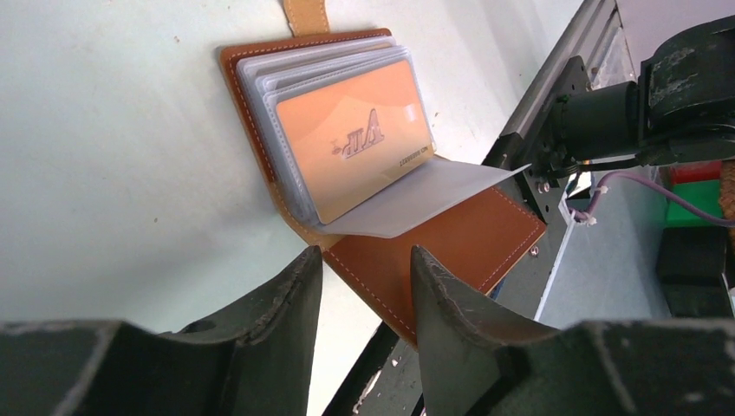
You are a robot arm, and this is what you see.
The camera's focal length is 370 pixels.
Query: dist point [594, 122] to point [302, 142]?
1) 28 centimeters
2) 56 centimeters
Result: 1
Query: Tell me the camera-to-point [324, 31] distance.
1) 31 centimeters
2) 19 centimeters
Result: 2
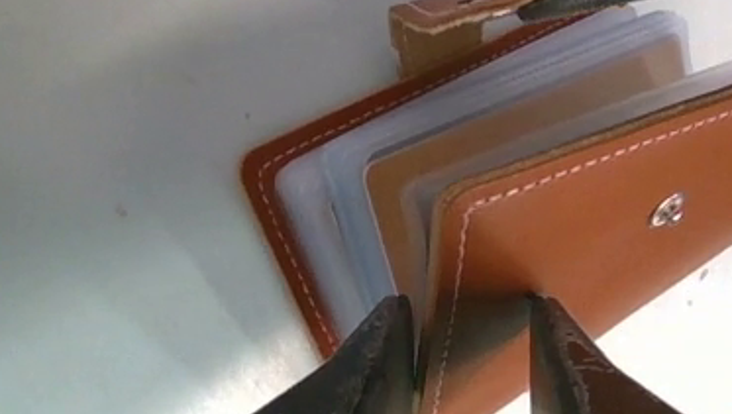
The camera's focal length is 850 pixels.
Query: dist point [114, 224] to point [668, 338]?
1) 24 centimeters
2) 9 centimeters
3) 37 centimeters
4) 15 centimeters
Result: 4
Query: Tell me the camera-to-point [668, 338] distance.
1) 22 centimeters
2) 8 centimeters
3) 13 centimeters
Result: 1
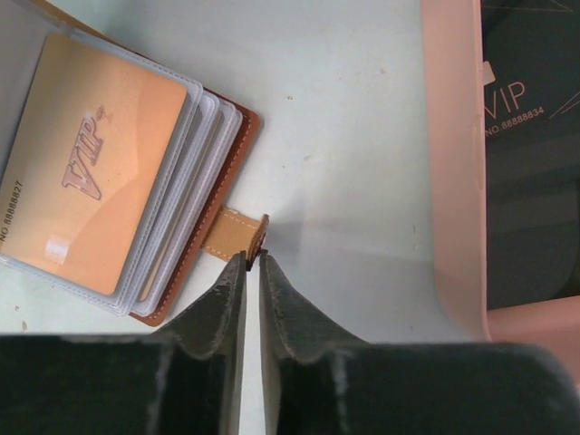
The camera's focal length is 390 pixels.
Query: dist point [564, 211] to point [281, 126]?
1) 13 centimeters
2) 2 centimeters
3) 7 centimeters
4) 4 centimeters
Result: 1
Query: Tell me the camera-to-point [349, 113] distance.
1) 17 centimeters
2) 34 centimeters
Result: 1
